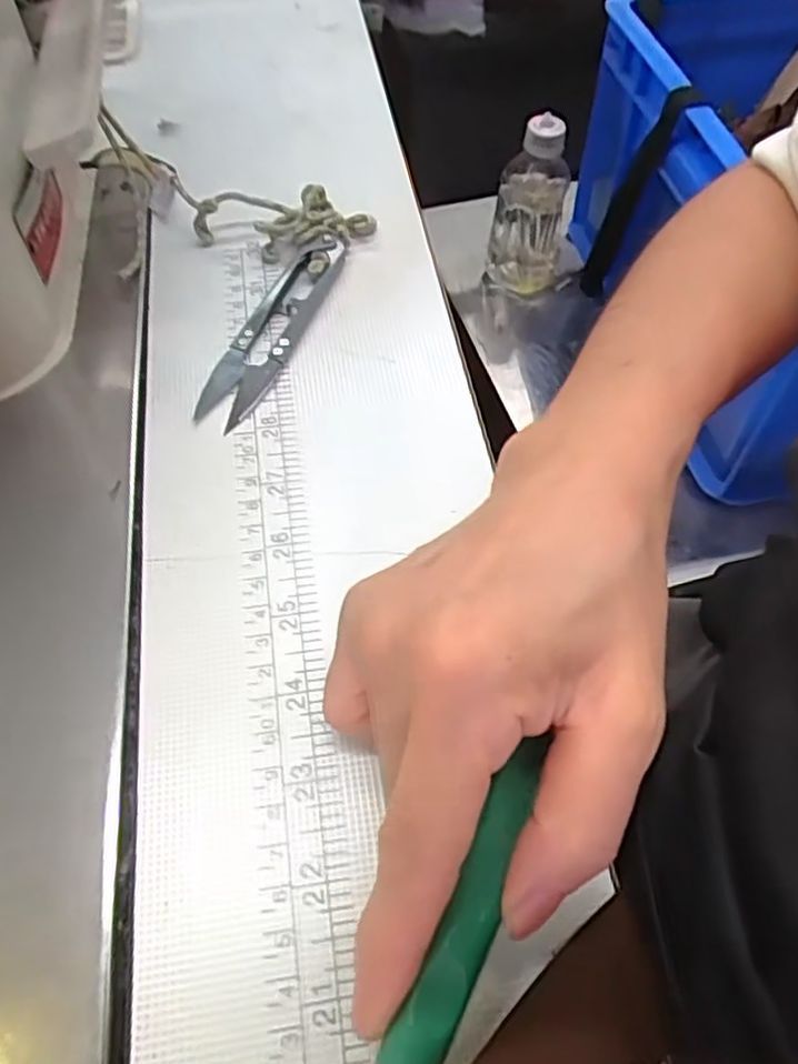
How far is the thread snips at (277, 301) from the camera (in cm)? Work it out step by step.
Opposite edges: (347, 246), (225, 430)
Actual size ~ 8.7 cm
Apparent size = sqrt((347 - 225)**2 + (430 - 246)**2) = 221 px
Focal length ~ 760 px
Distance = focal length * actual size / apparent size = 760 * 8.7 / 221 = 29.9 cm
